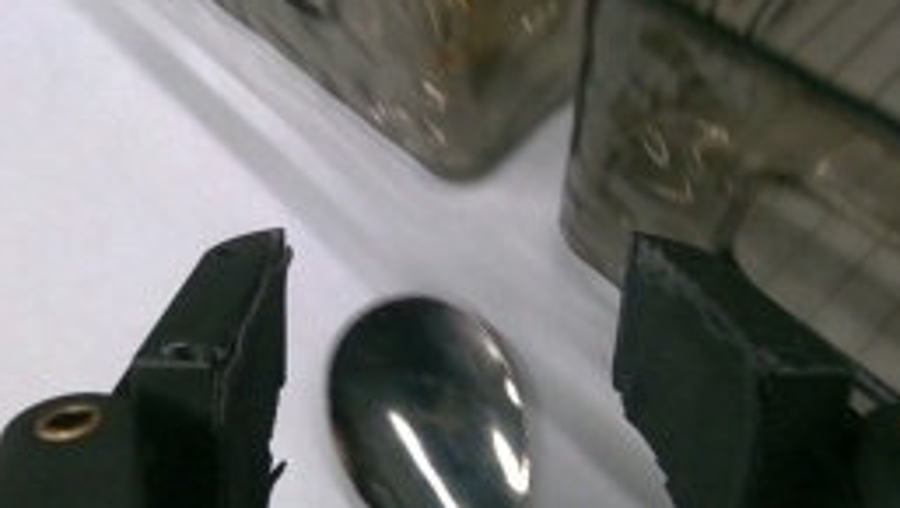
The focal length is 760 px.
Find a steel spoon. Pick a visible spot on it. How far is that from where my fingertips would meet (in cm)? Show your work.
Where the fingertips would meet: at (437, 290), depth ≈ 11.2 cm
Steel spoon: at (432, 425), depth ≈ 13.4 cm
Forward = object depth - fingertip depth = 13.4 - 11.2 = 2.2 cm
Right of the fingertips ≈ 0.1 cm
Down from the fingertips ≈ 2.5 cm
Straight-line distance = sqrt(forward^2 + right^2 + down^2) = sqrt(2.2^2 + 0.1^2 + 2.5^2) = 3.3 cm
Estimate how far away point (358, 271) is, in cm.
16.5
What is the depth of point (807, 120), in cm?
8.8
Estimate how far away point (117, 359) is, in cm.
16.5
